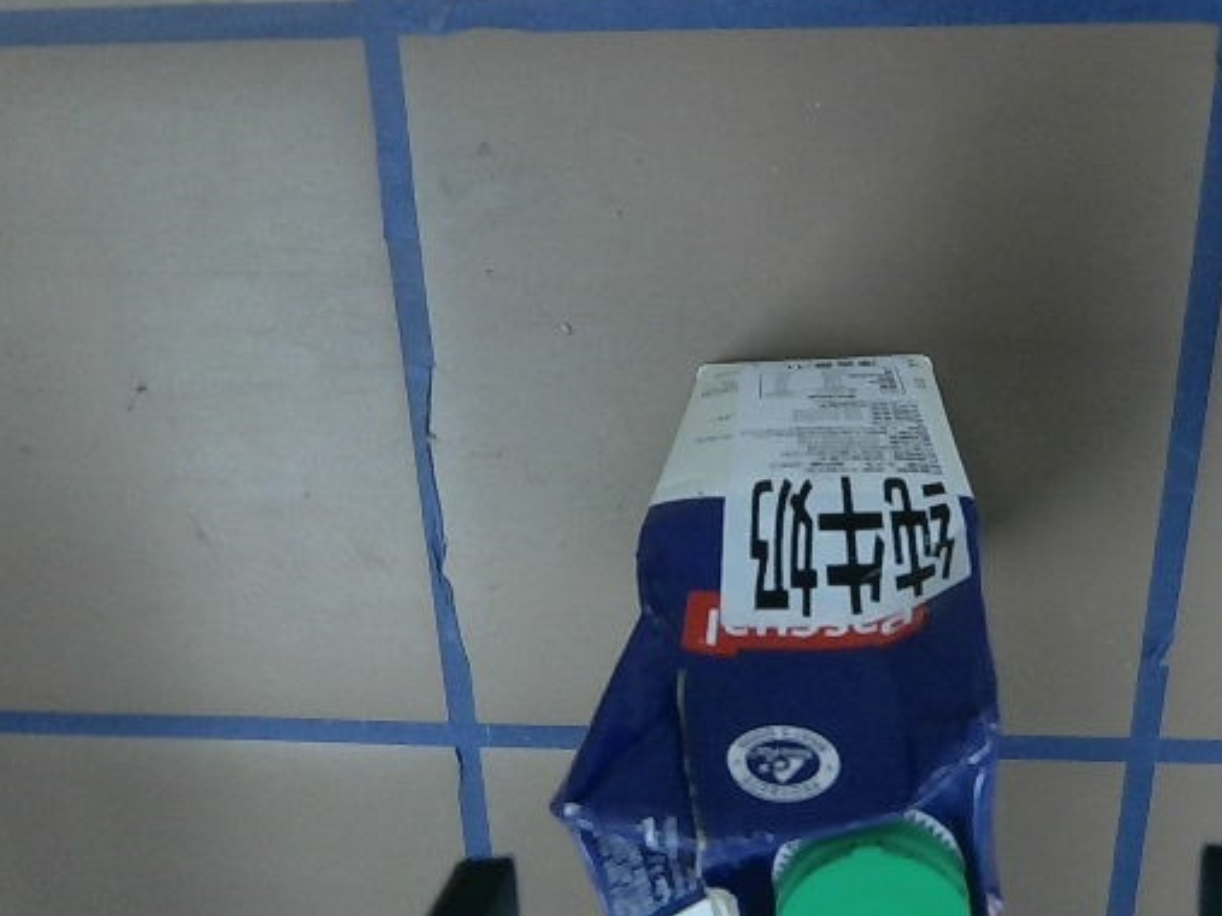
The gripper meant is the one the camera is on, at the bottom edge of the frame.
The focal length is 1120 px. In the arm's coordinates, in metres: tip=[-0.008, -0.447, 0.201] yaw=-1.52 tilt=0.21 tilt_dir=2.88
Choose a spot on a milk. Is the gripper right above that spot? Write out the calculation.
Milk: at (825, 690)
Going straight down, the gripper lands at: (851, 834)
Offset right in the picture ≈ -0.005 m
Offset up in the picture ≈ 0.008 m
Picture right, in the arm's axes = (cos(yaw), sin(yaw)) = (cos(-1.52), sin(-1.52)) = (0.051, -0.999)
Picture up, in the arm's axes = (-sin(yaw), cos(yaw)) = (0.999, 0.051)
Move = offset right * picture right + offset up * picture up = -0.005 * (0.051, -0.999) + 0.008 * (0.999, 0.051) = (0.008, 0.005) m
Goal = tip + move = (-0.008, -0.447) + (0.008, 0.005) = (0.000, -0.442) m
Distance to move = sqrt(0.008^2 + 0.005^2) = 0.009 m
Lined up (within 0.02 m)? 0.009 < 0.02, so yes
